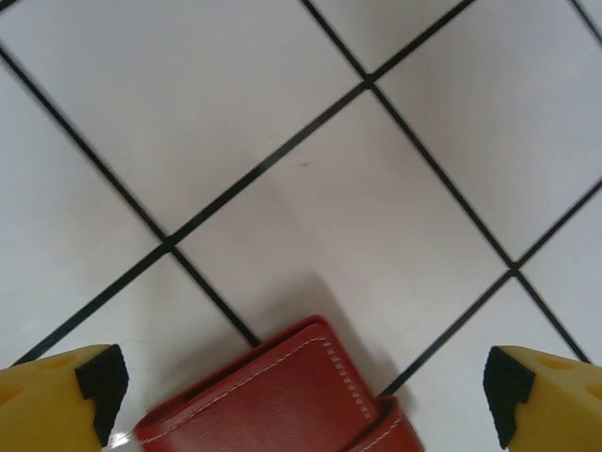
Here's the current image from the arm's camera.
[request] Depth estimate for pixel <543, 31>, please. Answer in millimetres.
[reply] 161 millimetres
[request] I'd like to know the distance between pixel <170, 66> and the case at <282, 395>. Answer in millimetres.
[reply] 123 millimetres
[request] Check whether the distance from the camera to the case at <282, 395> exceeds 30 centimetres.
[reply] Nope
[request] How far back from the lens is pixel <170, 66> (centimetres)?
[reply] 13.6 centimetres
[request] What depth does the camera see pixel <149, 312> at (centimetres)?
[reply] 13.4 centimetres
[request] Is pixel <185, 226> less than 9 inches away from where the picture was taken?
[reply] Yep
